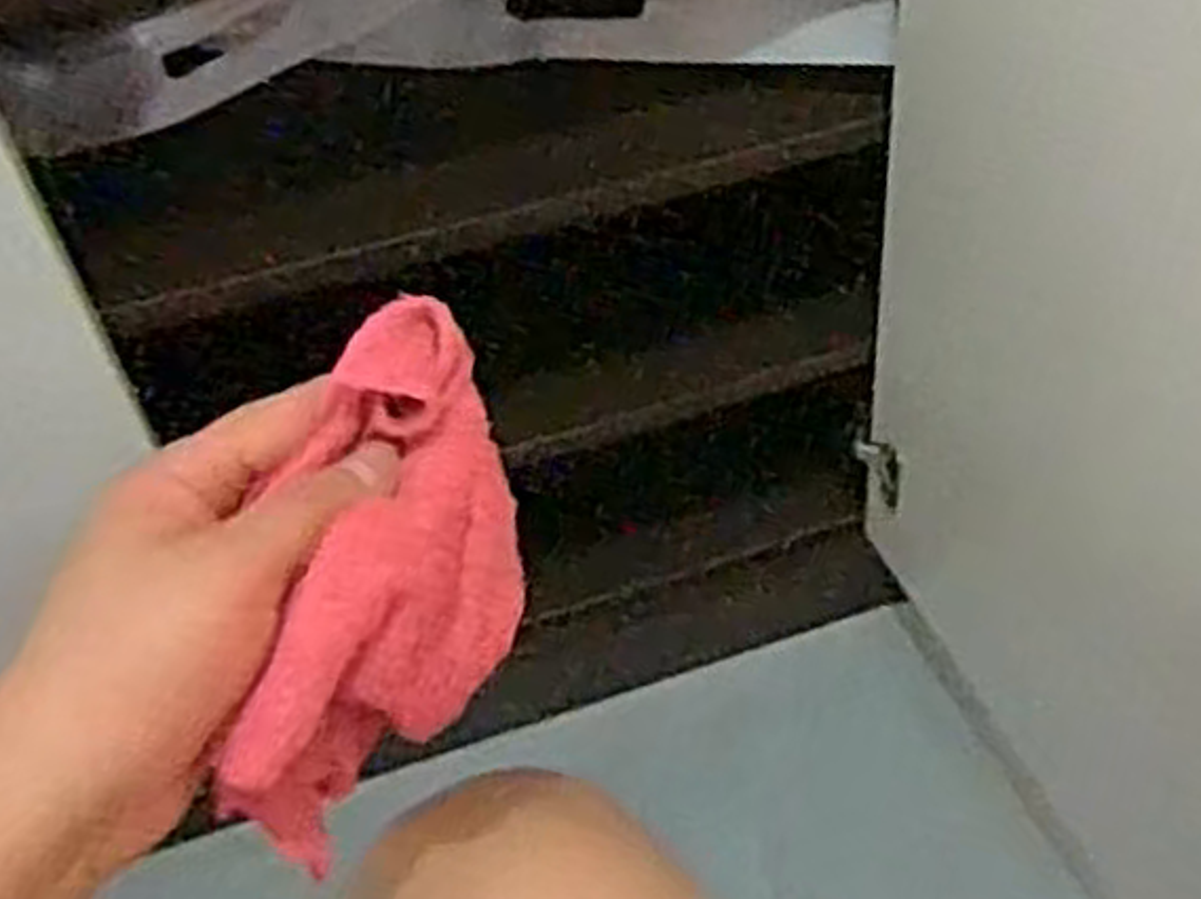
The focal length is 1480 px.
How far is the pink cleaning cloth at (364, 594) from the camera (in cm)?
38.9
